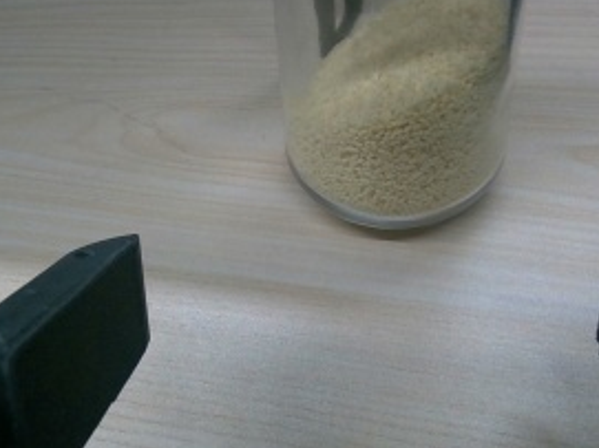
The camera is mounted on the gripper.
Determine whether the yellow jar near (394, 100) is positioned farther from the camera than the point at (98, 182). no
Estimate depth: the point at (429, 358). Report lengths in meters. ~0.175 m
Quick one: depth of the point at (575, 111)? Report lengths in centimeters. ~24.8 cm
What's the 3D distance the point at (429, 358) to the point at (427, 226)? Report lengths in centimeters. ~6.3 cm
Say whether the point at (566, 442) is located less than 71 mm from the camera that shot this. no
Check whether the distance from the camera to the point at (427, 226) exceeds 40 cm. no
